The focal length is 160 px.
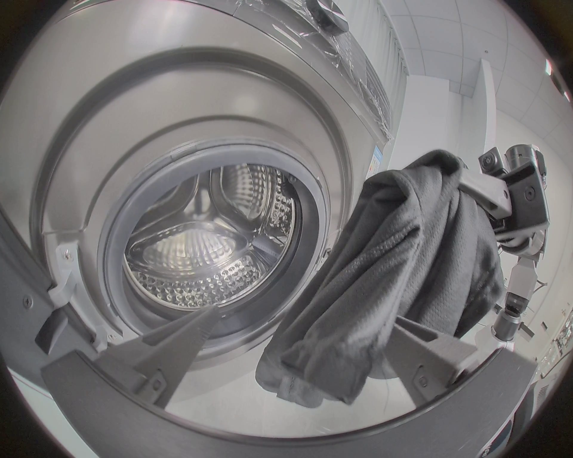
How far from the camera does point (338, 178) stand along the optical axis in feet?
0.78

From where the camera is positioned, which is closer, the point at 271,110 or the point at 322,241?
the point at 271,110

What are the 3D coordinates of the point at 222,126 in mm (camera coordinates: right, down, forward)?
(-51, -83, 106)

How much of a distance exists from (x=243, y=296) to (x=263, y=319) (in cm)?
7.5

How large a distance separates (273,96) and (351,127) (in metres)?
0.13

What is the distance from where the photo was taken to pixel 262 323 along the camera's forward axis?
11.08 inches

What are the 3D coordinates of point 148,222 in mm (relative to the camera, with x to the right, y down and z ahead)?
(-349, -16, 313)

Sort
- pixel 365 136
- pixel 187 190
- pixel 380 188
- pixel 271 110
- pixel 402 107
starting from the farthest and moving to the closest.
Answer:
pixel 402 107
pixel 187 190
pixel 365 136
pixel 271 110
pixel 380 188

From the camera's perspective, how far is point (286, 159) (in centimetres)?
15.5

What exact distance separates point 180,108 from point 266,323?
1.166ft

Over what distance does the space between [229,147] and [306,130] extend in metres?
0.10

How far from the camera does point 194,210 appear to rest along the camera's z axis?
0.38m

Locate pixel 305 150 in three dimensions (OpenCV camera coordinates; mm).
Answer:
(23, -95, 173)

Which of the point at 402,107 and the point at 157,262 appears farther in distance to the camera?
the point at 402,107

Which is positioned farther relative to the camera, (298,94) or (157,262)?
(157,262)

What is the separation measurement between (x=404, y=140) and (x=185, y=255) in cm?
275.4

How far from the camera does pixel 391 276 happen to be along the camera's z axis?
6.0 cm

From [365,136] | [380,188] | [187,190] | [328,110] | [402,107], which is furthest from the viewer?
[402,107]

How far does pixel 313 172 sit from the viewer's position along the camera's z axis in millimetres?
193

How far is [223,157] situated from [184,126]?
0.04 metres

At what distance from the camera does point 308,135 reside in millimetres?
164

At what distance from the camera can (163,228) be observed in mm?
343

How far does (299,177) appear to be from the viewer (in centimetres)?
17.9
